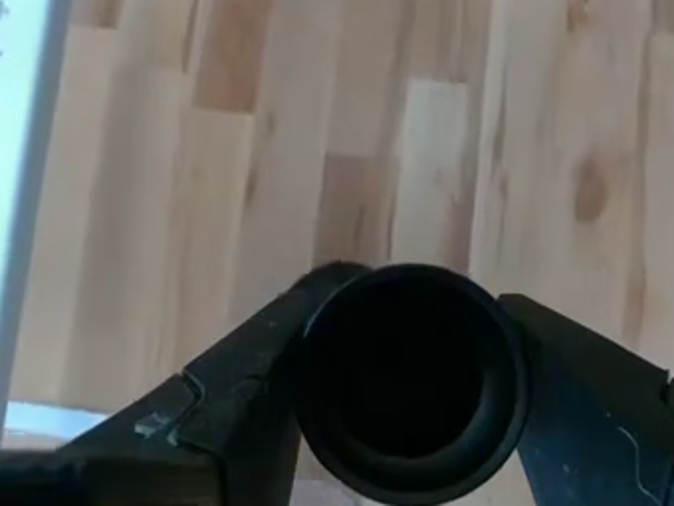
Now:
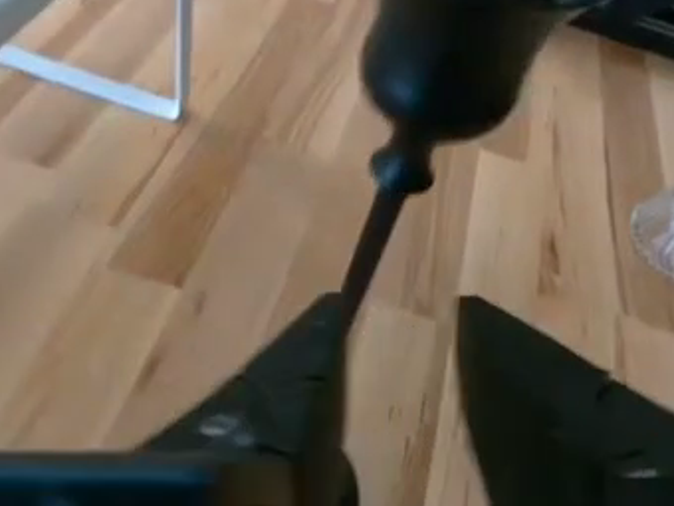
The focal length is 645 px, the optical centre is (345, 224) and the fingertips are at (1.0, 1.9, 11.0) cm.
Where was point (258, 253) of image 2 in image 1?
[306, 59]
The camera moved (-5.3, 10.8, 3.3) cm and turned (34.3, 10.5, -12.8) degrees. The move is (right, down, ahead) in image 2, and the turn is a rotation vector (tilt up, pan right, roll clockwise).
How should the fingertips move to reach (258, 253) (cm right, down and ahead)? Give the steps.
Same point in image 1: (306, 59)
Lens distortion: small
With the camera's turn undone = (306, 59) rotated by (-34.3, -10.5, 12.8) degrees = (174, 437)
Shift in y = 437 − 253 = 184 px
Pixels from centre = 437 − 224 = 213 px
Depth = (focal length × move down − pixels from centre × move ahead) ÷ shift = (645 × 10.8 − 213 × 3.3) ÷ 184 = (6966 − 702.9) ÷ 184 = 6263.1 ÷ 184 = 34.0 cm
Right of the camera = (x − centre x) × depth ÷ focal length = (258 − 345) × 34.0 ÷ 645 = -4.6 cm
Down from the camera = (y − centre y) × depth ÷ focal length = (253 − 224) × 34.0 ÷ 645 = 1.5 cm
From the fingertips = (right, down, depth) − fingertips = (-4.6, 1.5, 34.0) − (1.0, 1.9, 11.0) = (-5.6, -0.4, 23.0) cm
Between the fingers? no
